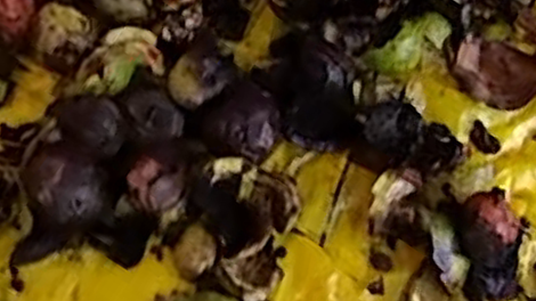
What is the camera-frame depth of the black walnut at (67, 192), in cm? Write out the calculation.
Opposite edges: (68, 142), (68, 233)
Actual size parallel to the image plane ≈ 4.9 cm
Size in the image = 233 - 142 = 91 px
Focal length ≈ 790 px
Distance from the camera = focal length * actual size / size in the image = 790 * 4.9 / 91 = 42.5 cm
